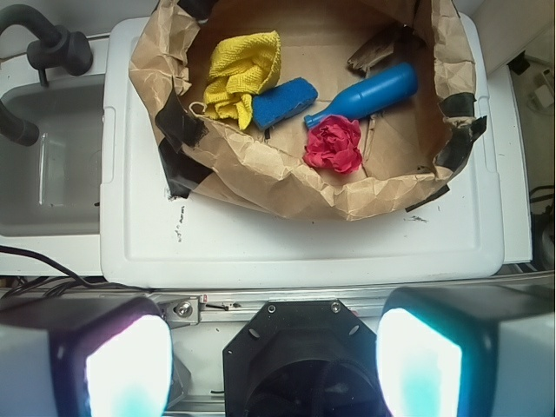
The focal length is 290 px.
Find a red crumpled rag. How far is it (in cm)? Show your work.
Position in the image: (333, 143)
Edge pixels: (330, 170), (341, 115)
Size in pixels = √((341 − 330)² + (170 − 115)²) = 56 px
Actual size ≈ 5.1 cm
Depth = focal length × actual size / size in pixels = 290 × 5.1 / 56 = 26.4 cm
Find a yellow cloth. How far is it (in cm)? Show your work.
Position in the image: (239, 70)
Edge pixels: (234, 120), (252, 34)
Size in pixels = √((252 − 234)² + (120 − 34)²) = 88 px
Actual size ≈ 7.3 cm
Depth = focal length × actual size / size in pixels = 290 × 7.3 / 88 = 24.1 cm
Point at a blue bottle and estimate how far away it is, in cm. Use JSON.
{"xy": [366, 96], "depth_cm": 26.3}
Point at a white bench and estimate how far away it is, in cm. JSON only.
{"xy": [296, 243], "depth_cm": 27.5}
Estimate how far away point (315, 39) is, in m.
0.29
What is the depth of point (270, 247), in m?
0.28
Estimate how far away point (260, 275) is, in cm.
27.2
